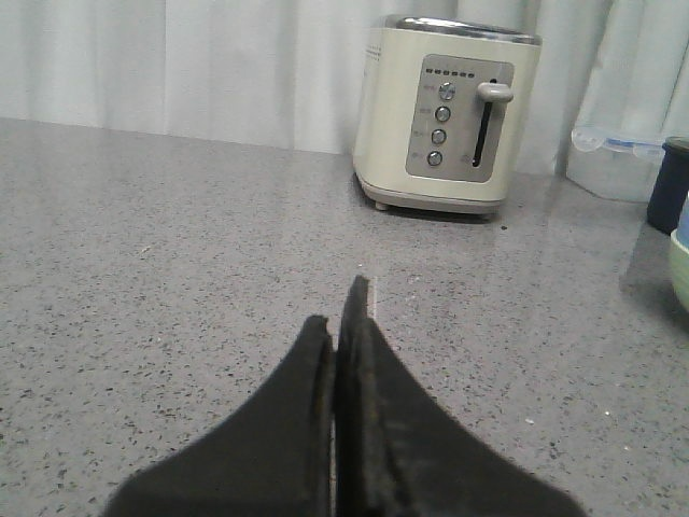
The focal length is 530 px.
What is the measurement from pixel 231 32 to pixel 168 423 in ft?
1.90

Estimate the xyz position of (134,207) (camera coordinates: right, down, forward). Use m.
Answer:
(-0.183, -0.026, 0.464)

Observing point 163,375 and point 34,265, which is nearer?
point 163,375

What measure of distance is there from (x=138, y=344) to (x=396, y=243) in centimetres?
23.5

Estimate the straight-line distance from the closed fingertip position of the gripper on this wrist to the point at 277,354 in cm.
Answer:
17.2

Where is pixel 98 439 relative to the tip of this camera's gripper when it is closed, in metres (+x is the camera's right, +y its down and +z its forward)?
(-0.098, 0.048, 0.098)

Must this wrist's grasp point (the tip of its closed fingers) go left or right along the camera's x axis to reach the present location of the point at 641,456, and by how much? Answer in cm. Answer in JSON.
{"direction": "right", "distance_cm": 13.3}

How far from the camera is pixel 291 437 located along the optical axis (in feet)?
0.22

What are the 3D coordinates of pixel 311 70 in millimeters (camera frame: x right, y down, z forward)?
(-45, -224, 716)

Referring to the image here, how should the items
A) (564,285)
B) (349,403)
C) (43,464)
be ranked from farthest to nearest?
(564,285)
(43,464)
(349,403)

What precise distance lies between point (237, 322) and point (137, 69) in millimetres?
523

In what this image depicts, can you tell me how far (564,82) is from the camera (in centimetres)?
71.2

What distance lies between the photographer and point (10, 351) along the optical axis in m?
0.26

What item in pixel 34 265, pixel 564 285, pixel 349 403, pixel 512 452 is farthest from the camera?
pixel 564 285

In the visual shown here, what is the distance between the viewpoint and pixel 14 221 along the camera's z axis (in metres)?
0.41

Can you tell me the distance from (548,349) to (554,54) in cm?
50.5

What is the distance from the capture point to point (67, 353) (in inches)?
10.41

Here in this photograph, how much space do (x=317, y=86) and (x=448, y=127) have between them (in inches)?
11.71

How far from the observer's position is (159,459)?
20.9 centimetres

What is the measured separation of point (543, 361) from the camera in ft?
1.00

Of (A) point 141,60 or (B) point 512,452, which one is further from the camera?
(A) point 141,60

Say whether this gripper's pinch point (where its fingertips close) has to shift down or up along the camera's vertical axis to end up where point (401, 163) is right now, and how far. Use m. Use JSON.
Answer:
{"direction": "up", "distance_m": 0.101}

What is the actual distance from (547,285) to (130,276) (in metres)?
0.30

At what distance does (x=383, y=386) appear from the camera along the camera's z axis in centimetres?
8.3

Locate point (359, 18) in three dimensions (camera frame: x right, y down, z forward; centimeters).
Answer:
(1.8, -28.5, 69.8)

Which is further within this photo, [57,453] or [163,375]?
[163,375]

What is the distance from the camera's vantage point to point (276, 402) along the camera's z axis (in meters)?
0.08
